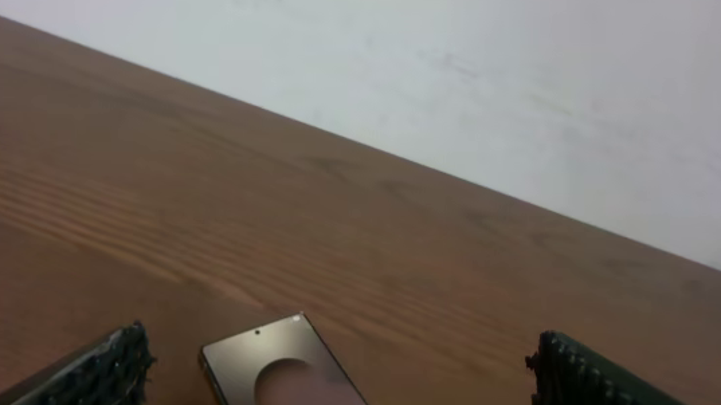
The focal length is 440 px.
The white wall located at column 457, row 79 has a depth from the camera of 57.4 cm.
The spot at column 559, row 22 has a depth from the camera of 53.5 cm.
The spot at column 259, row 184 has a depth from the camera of 44.5 cm.
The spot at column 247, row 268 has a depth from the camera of 34.1 cm.
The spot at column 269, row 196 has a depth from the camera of 43.2 cm.
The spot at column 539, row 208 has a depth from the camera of 65.4 cm.
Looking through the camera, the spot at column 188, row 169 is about 42.1 cm away.
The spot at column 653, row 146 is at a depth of 61.6 cm.
